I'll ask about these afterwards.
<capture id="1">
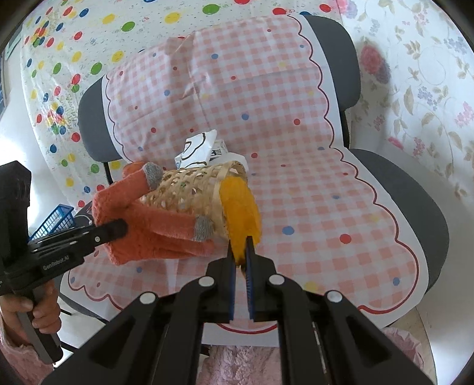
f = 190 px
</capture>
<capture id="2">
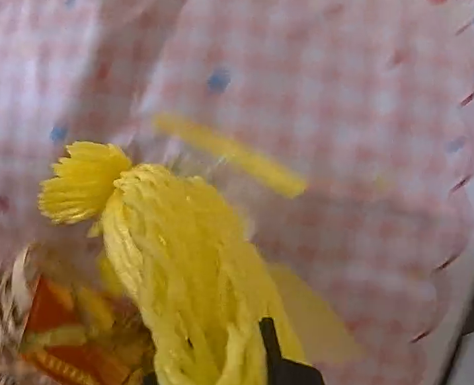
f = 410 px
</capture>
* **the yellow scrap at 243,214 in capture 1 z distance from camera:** 12 centimetres
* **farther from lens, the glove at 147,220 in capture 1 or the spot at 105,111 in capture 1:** the spot at 105,111 in capture 1
